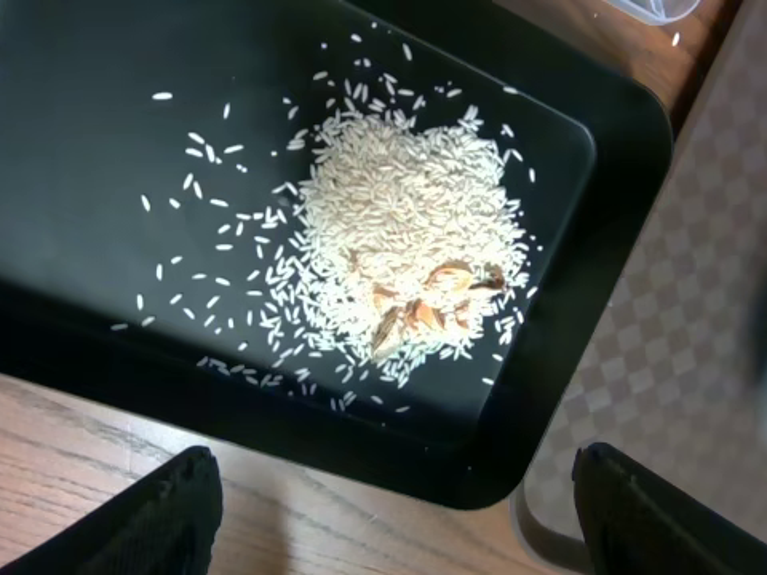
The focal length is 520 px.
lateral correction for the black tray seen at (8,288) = left
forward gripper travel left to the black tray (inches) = 5
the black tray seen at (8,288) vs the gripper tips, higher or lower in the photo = higher
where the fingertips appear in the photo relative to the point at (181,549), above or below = above
